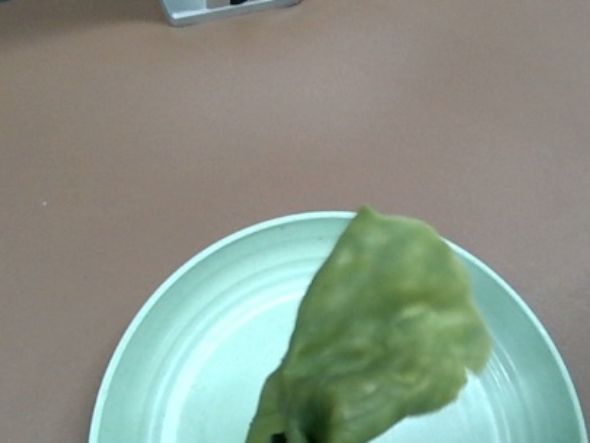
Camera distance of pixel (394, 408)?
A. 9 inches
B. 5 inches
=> B
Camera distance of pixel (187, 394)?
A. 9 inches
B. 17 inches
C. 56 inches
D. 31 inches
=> A
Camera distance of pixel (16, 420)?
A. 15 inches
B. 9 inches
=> B
